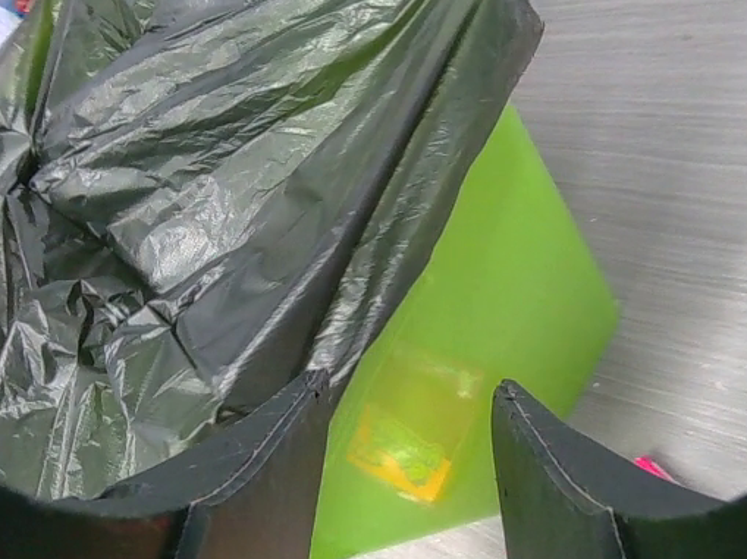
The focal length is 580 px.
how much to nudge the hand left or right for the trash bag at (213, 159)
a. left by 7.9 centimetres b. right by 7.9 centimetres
a. left by 7.9 centimetres
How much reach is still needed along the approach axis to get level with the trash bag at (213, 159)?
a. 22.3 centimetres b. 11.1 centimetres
b. 11.1 centimetres
